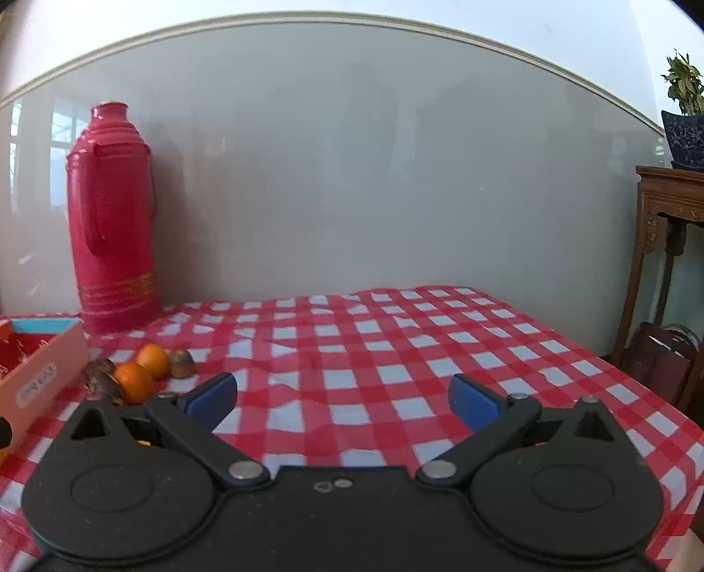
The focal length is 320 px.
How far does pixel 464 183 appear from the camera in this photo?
0.57 metres

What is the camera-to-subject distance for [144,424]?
0.246ft

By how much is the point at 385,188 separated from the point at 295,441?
1.514 ft

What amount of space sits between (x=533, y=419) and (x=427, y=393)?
0.22m

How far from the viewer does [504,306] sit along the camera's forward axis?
50.0 cm

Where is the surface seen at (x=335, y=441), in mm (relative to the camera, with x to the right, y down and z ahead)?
(-5, 105, 225)

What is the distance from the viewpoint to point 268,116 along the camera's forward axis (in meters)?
0.49

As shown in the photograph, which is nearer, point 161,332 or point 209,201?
point 161,332

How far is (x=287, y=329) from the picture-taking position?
1.407ft

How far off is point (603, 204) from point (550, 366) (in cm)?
65.3

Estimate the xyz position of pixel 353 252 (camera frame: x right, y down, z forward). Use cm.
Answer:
(1.8, -8.2, 57.9)

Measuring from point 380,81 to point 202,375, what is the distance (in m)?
0.55

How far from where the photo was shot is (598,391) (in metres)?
0.25

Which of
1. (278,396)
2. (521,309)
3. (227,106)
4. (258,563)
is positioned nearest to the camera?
(258,563)

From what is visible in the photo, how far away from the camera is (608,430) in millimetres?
61

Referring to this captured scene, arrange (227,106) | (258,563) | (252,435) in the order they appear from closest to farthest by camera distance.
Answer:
(258,563), (252,435), (227,106)

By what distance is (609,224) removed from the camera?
65.6 centimetres

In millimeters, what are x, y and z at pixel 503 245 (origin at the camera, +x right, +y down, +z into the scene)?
(334, -112, 621)

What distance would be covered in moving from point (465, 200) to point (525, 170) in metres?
0.17

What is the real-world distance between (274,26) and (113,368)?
1.987 ft

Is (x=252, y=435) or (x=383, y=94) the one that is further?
(x=383, y=94)

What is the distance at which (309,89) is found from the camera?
19.15 inches

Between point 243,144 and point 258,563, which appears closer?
point 258,563
